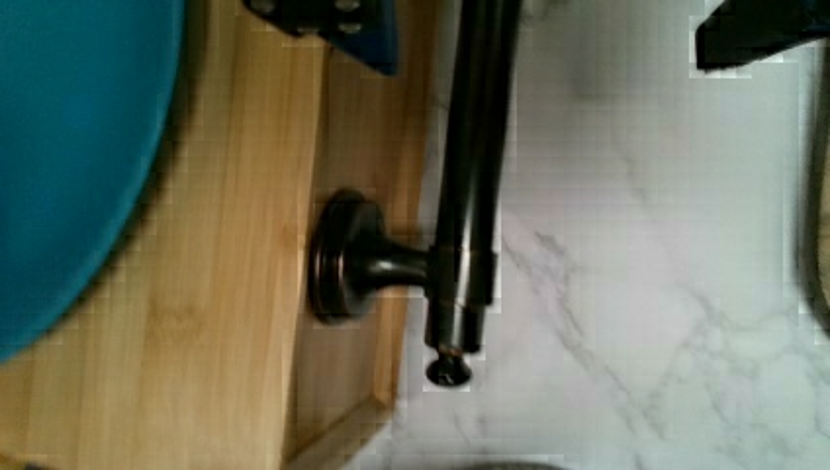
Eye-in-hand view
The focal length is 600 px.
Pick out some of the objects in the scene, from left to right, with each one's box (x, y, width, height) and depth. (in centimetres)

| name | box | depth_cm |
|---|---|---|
| blue plate | [0, 0, 184, 362] | 20.5 |
| wooden tray with handle | [0, 0, 437, 470] | 19.0 |

